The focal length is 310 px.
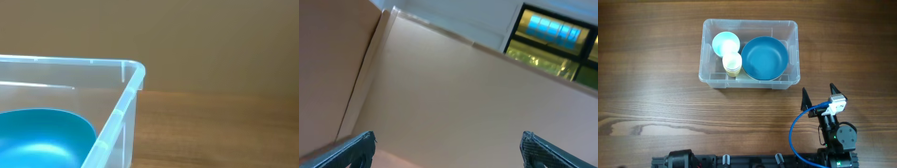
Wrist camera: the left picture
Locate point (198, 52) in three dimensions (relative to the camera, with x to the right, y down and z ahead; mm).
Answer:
(95, -60, 603)

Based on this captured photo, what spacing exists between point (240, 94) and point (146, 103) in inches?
7.58

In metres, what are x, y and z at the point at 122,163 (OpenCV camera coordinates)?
(-0.032, 0.096, 0.365)

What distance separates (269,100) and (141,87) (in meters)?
0.349

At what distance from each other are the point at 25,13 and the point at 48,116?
12.11 inches

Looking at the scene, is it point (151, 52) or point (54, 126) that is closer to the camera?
point (54, 126)

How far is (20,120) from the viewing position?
0.394 meters

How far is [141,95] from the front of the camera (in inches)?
24.37

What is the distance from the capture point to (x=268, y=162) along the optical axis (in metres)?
0.420

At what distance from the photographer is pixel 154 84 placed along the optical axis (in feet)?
2.098

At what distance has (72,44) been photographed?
0.627 m

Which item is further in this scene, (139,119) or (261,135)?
(139,119)

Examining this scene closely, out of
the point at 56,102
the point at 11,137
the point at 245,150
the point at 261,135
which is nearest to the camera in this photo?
the point at 11,137

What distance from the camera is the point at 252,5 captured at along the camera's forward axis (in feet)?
1.826

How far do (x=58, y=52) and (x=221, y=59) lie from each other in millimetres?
331

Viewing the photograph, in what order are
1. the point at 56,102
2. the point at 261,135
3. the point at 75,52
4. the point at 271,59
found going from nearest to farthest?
1. the point at 56,102
2. the point at 261,135
3. the point at 271,59
4. the point at 75,52

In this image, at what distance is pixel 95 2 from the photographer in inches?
23.11

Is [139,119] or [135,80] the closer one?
[135,80]

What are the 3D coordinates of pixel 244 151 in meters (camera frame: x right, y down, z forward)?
(0.137, 0.098, 0.445)

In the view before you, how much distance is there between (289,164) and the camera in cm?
41.6

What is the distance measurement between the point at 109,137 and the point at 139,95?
1.252ft

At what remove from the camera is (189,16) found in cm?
57.8

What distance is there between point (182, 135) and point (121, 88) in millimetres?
144
